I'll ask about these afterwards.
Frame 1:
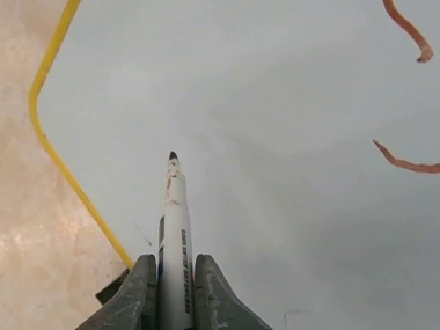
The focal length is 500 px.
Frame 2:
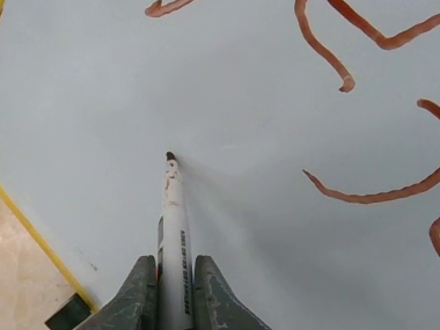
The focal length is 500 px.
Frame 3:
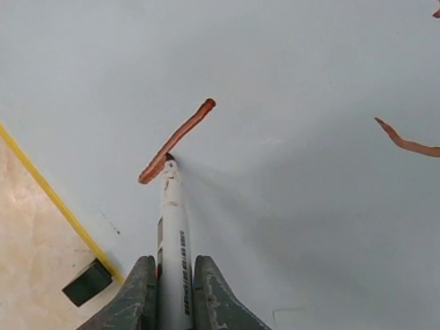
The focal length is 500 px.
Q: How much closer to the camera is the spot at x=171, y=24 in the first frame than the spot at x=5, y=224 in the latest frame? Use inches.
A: 2.9 inches
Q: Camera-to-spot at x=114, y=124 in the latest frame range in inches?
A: 8.1 inches
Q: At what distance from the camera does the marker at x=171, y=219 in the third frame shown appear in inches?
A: 6.1 inches
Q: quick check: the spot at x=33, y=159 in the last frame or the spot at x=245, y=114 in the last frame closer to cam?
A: The spot at x=245, y=114 in the last frame
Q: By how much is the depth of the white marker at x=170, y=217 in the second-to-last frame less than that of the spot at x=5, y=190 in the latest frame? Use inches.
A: 4.8 inches
